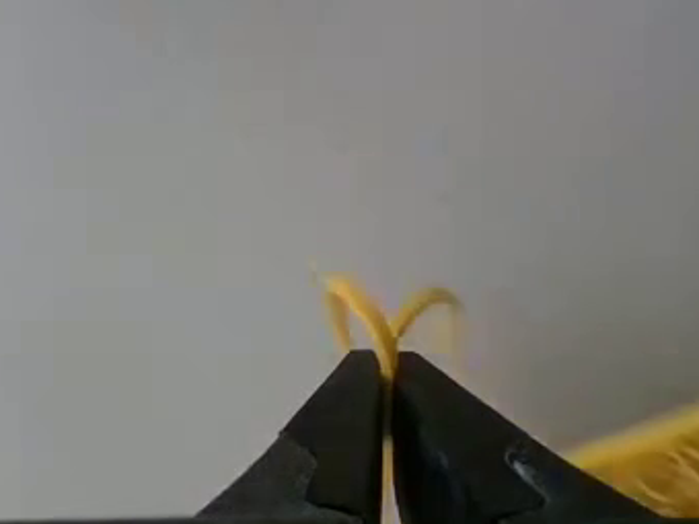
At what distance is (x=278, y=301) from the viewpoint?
0.29 metres

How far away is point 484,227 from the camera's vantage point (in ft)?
0.90

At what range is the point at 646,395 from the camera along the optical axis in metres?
0.26

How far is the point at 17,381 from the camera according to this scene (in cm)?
31.2

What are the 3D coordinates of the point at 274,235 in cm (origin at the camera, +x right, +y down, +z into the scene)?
(-3.3, -1.2, 29.2)

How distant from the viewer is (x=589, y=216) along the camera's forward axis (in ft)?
0.88

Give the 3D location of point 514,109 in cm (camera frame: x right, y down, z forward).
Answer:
(6.7, -6.2, 27.5)

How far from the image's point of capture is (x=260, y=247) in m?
0.29

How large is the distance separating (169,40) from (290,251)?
0.11 m

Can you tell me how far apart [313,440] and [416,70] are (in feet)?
0.77

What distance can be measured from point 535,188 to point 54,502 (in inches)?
10.21

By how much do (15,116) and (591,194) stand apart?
0.877ft

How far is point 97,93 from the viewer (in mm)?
311

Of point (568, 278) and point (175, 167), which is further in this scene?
point (175, 167)

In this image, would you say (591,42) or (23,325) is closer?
(591,42)

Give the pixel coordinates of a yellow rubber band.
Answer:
[379,315]

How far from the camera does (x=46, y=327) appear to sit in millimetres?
311

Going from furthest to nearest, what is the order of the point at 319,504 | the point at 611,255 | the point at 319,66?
1. the point at 319,66
2. the point at 611,255
3. the point at 319,504
